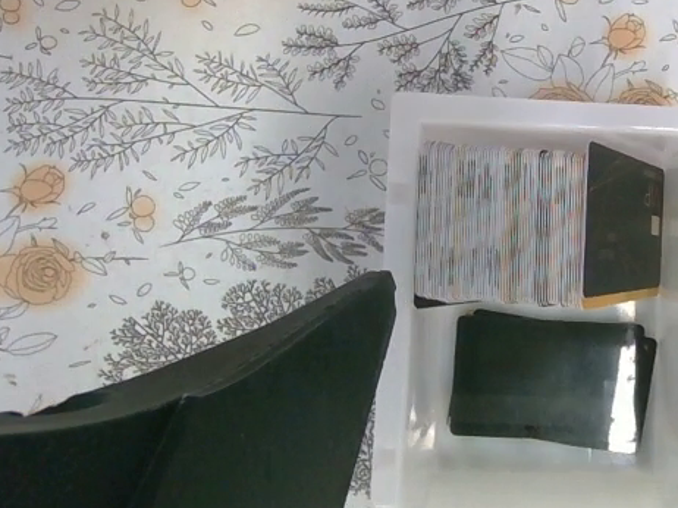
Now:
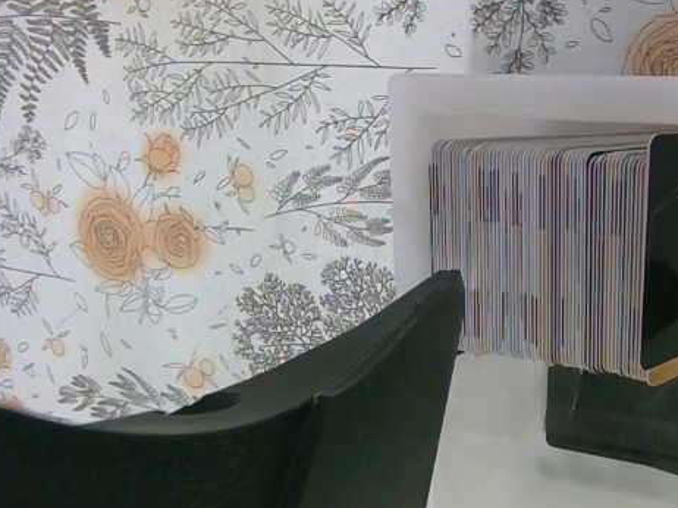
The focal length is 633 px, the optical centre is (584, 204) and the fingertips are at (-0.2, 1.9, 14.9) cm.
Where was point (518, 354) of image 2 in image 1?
[483, 297]
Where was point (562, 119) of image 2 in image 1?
[514, 131]
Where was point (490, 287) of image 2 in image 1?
[464, 244]
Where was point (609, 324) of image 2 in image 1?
[555, 268]
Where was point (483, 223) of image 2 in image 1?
[461, 198]
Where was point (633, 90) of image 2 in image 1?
[571, 111]
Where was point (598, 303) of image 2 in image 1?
[546, 253]
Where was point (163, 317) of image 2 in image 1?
[1, 362]
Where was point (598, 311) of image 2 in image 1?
[546, 259]
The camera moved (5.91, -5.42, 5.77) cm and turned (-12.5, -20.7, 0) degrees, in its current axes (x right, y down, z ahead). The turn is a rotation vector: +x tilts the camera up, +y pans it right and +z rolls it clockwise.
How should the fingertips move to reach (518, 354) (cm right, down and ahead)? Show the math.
In image 1: (483, 297)
Lens distortion: small
With the camera's turn undone = (483, 297) rotated by (12.5, 20.7, 0) degrees = (715, 157)
Disparity in x = 715 - 518 = 197 px
Pixels from centre = 715 - 584 = 131 px
Depth = (focal length * move right - pixels from centre * move ahead) / disparity = (633 * 5.91 - 131 * 5.77) / 197 = (3741.03 - 755.87) / 197 = 2985.16 / 197 = 15.2 cm
Right of the camera = (x - centre x) * depth / focal length = (518 - 584) * 15.2 / 633 = -1.6 cm
Down from the camera = (y - centre y) * depth / focal length = (354 - 204) * 15.2 / 633 = 3.6 cm
From the fingertips = (right, down, depth) - fingertips = (-1.6, 3.6, 15.2) - (-0.2, 1.9, 14.9) = (-1.4, 1.7, 0.3) cm
Between the fingers? maybe
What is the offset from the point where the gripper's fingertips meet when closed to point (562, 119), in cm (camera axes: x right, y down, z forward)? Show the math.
In image 1: (514, 131)
Lens distortion: small
With the camera's turn undone = (514, 131) rotated by (12.5, 20.7, 0) degrees = (750, -21)
Disparity in x = 750 - 562 = 188 px
Pixels from centre = 750 - 584 = 166 px
Depth = (focal length * move right - pixels from centre * move ahead) / disparity = (633 * 5.91 - 166 * 5.77) / 188 = (3741.03 - 957.82) / 188 = 2783.21 / 188 = 14.8 cm
Right of the camera = (x - centre x) * depth / focal length = (562 - 584) * 14.8 / 633 = -0.5 cm
Down from the camera = (y - centre y) * depth / focal length = (119 - 204) * 14.8 / 633 = -2.0 cm
From the fingertips = (right, down, depth) - fingertips = (-0.5, -2.0, 14.8) - (-0.2, 1.9, 14.9) = (-0.3, -3.9, -0.1) cm
Between the fingers? no
